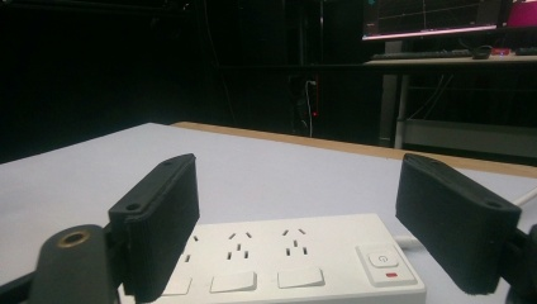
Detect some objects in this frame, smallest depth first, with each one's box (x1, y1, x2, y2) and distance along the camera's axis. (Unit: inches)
1. white power strip: [157, 214, 426, 304]; 7.8 in
2. computer mouse: [472, 48, 491, 60]; 43.0 in

